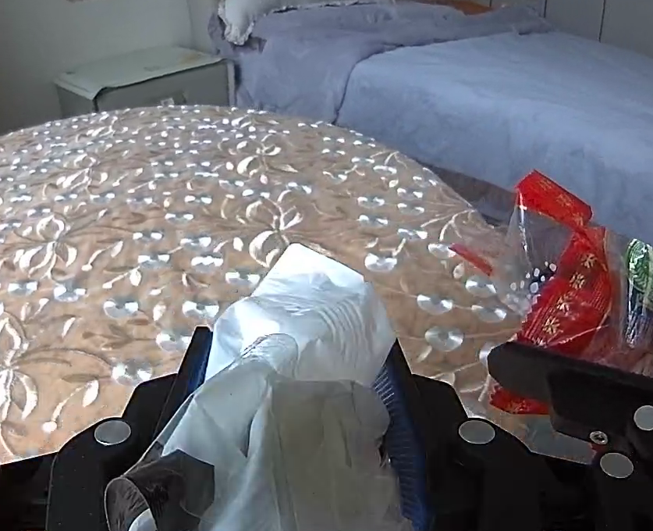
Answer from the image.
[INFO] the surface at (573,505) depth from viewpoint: 67 mm
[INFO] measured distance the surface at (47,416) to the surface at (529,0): 3701 mm
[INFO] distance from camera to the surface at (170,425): 78 mm
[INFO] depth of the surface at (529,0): 2884 mm
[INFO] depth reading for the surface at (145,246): 375 mm
